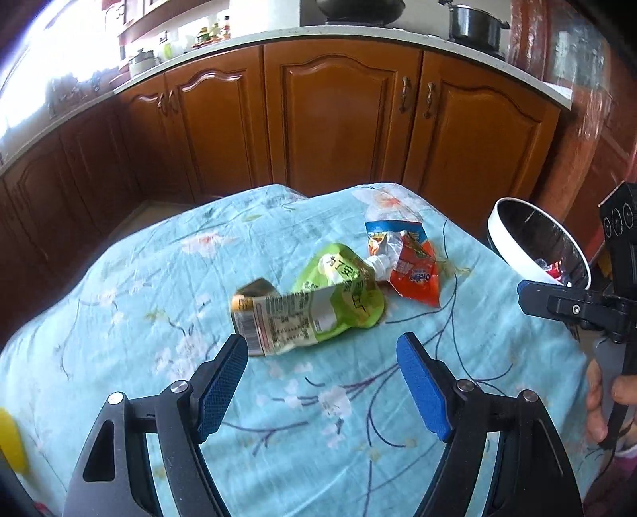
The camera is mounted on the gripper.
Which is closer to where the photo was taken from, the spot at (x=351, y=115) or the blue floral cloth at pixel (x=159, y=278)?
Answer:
That's the blue floral cloth at pixel (x=159, y=278).
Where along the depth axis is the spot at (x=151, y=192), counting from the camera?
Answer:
Maybe 102.3 centimeters.
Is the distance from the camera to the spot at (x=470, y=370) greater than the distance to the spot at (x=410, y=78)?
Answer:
no
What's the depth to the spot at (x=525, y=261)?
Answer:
Roughly 22.2 centimeters from the viewpoint.
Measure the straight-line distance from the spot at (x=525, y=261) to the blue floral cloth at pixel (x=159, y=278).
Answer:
About 41.9 centimeters, straight-line.
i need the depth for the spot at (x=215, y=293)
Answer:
21.9 centimeters, roughly.
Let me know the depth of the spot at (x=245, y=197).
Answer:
Roughly 43.9 centimeters.
